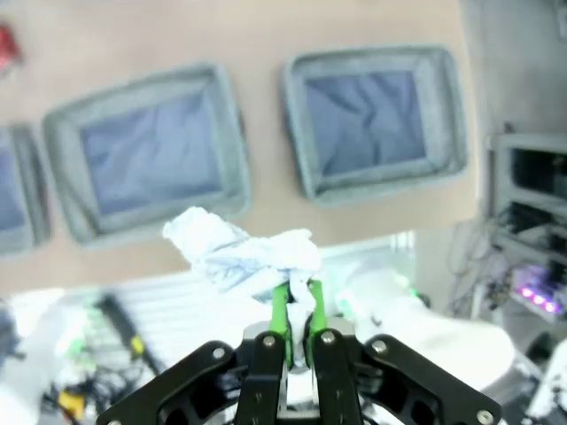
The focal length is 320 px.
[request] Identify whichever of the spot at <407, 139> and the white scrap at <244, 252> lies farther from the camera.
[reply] The spot at <407, 139>.
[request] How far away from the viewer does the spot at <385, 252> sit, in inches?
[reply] 29.0 inches.
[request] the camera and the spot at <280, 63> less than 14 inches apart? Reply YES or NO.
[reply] NO.
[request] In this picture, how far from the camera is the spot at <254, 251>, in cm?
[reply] 13.3 centimetres.
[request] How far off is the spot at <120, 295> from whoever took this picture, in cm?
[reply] 68.2 centimetres.
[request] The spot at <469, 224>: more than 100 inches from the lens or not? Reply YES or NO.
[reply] NO.
